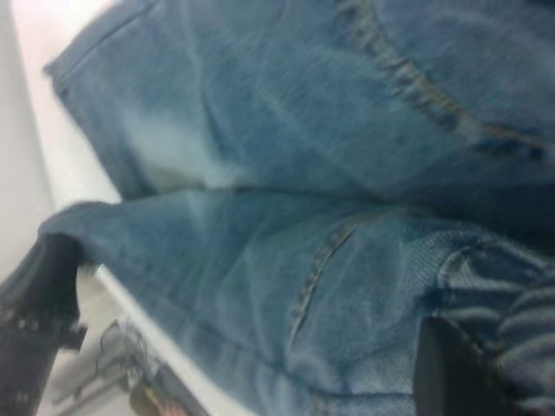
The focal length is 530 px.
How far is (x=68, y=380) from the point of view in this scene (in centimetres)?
285.9

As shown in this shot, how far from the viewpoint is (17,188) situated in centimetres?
88.3

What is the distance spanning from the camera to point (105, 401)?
3.085 m

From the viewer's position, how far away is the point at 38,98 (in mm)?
641

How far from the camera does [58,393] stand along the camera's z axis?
9.522 feet

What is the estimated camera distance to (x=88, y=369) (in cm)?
285.0

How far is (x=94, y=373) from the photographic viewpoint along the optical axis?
9.463ft

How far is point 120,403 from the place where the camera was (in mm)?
3161

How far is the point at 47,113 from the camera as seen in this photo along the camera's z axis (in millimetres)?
652

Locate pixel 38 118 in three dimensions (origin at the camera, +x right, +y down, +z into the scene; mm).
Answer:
(-305, -124, 693)
